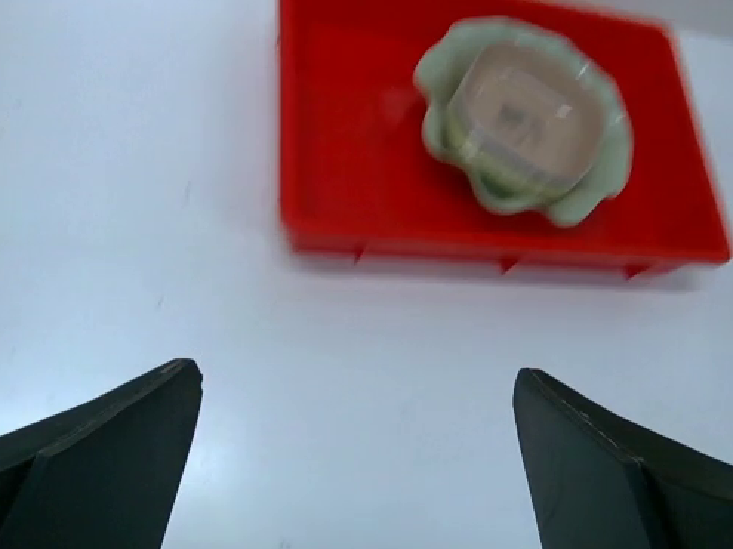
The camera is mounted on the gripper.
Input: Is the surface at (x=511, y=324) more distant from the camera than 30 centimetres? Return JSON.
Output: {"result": true}
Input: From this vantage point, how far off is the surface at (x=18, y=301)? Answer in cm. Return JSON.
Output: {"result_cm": 43.7}
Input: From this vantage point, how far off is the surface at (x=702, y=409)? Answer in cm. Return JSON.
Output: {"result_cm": 56.3}
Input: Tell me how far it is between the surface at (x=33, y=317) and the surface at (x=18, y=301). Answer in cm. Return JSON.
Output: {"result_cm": 1.7}
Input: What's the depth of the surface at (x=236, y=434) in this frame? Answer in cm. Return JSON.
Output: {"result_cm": 44.1}
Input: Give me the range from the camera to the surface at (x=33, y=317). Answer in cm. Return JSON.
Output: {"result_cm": 43.5}
